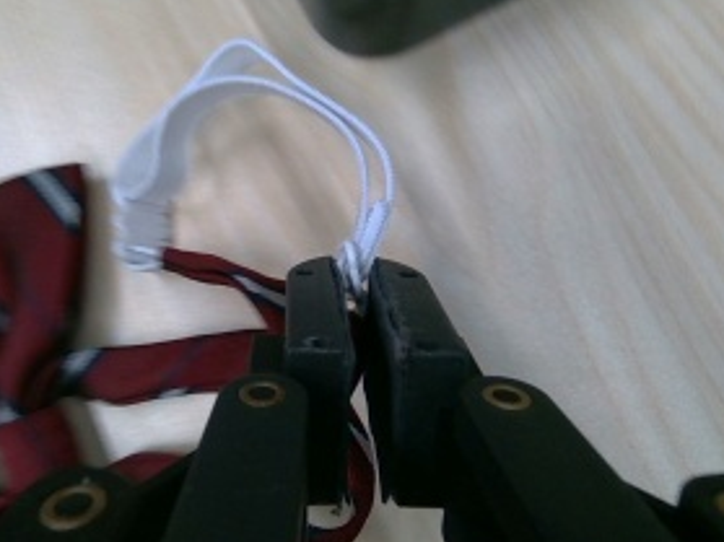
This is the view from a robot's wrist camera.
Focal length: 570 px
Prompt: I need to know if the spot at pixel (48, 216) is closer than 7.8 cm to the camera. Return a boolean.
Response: false

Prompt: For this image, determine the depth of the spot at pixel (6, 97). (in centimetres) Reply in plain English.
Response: About 14.1 cm from the camera.

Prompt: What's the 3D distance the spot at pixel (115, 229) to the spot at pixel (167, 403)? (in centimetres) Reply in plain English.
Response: Around 4.6 cm.

